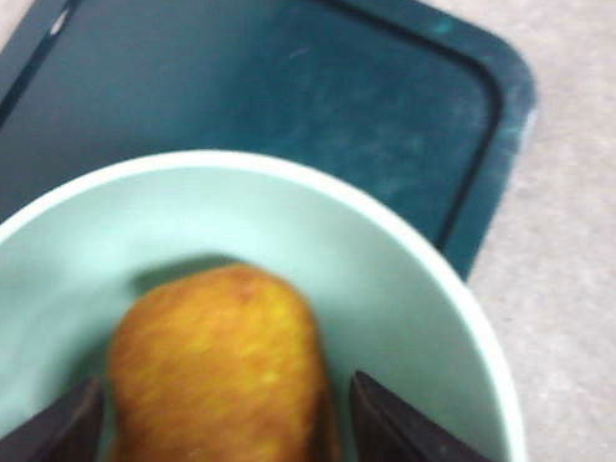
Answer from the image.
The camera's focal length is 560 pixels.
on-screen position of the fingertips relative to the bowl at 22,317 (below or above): Below.
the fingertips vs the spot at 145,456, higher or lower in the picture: Higher.
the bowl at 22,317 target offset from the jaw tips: 2.0 inches left, then 0.4 inches up, then 0.7 inches forward.
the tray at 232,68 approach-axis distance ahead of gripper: 3.8 inches.
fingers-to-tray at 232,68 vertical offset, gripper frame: 2.5 inches up.
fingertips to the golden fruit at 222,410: 0.2 inches.
